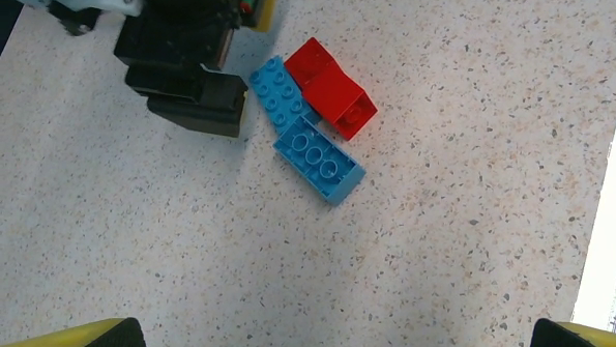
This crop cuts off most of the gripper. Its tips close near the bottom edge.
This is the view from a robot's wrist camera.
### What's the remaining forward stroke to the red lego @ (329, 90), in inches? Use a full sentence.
The axial distance from the jaws to the red lego @ (329, 90) is 8.4 inches.

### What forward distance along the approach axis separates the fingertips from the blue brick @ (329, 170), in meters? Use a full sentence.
Along where the gripper points, the separation between its tips and the blue brick @ (329, 170) is 0.190 meters.

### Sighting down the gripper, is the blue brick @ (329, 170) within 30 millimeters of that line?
No.

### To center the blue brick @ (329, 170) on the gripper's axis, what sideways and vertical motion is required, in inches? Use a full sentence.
To line the gripper up with the blue brick @ (329, 170) in its own frame, it should move 0.2 inches to the left and 1.6 inches down.

